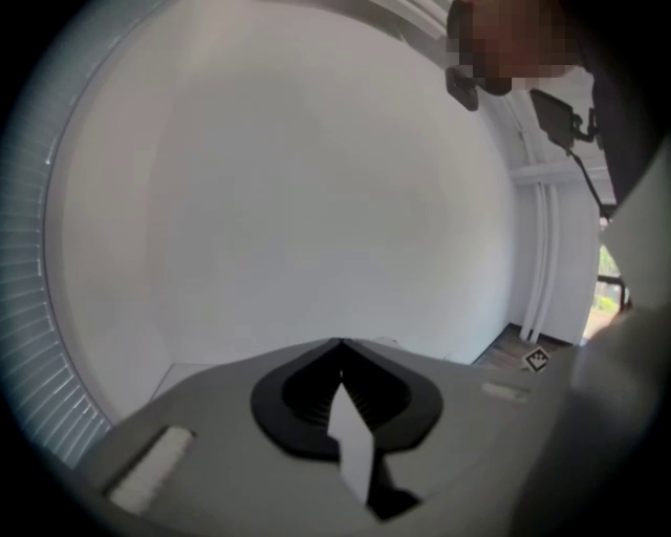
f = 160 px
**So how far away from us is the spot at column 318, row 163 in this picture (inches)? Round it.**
15 in.

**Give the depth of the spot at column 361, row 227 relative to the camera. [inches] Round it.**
17 in.

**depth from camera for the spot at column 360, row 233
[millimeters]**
440 mm.

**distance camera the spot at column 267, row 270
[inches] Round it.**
15 in.

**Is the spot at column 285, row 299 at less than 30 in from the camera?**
Yes.

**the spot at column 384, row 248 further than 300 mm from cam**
Yes.

